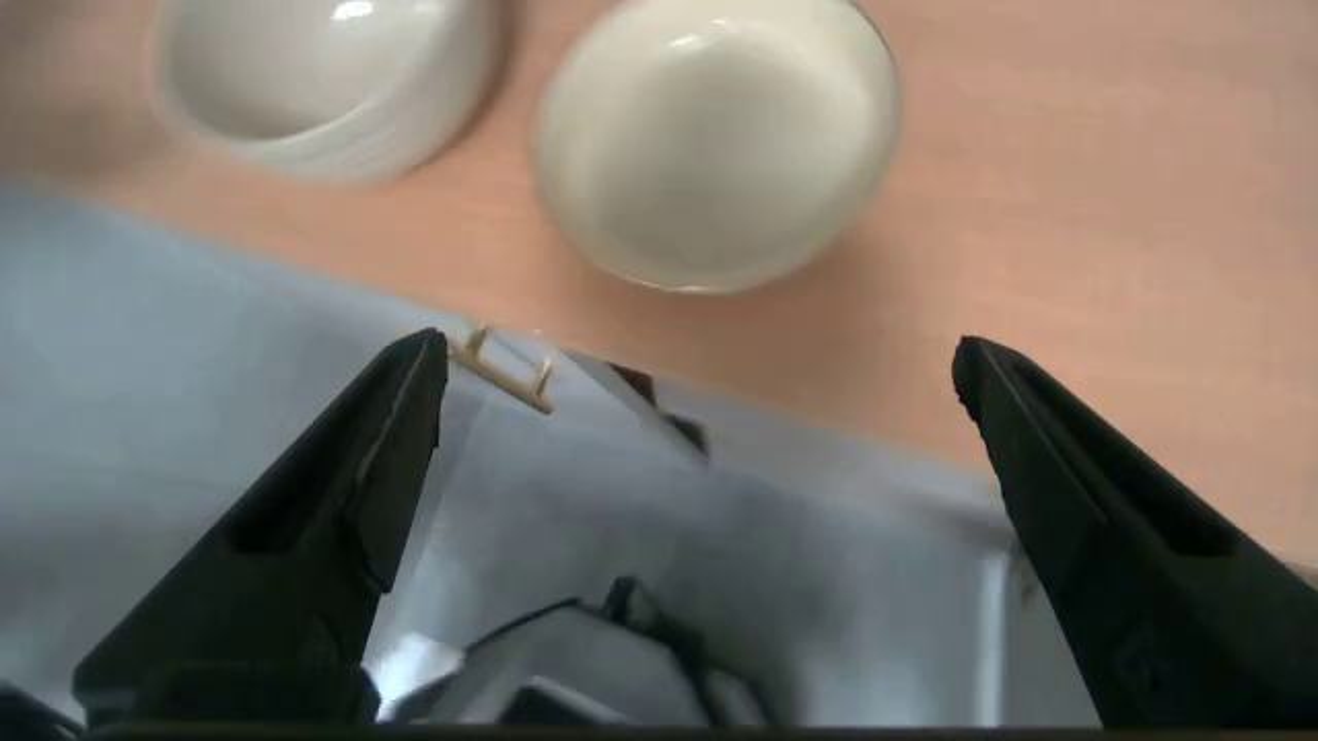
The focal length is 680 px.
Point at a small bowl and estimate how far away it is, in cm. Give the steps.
Position in the image: (721, 110)
Opposite edges: (534, 146), (894, 146)
Size in the image = 894 - 534 = 360 px
True size: about 13.7 cm
Distance from the camera = focal length * true size / size in the image = 680 * 13.7 / 360 = 25.9 cm
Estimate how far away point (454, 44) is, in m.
0.251
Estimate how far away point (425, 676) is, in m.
1.093
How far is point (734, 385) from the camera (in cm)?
23.9
